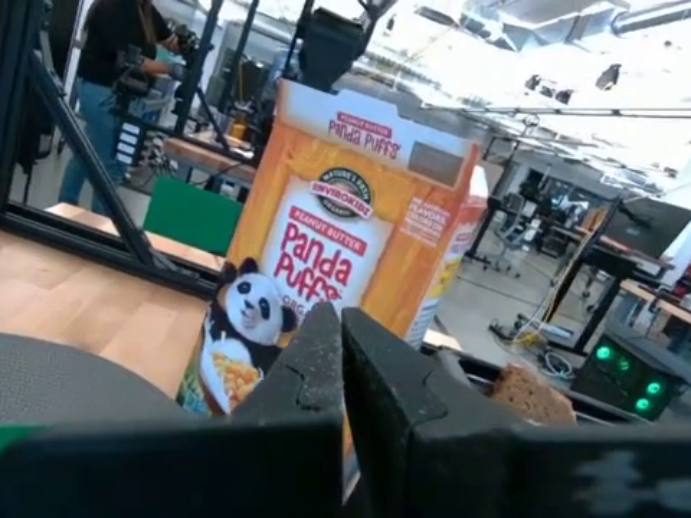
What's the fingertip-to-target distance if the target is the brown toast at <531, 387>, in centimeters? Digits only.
26.0
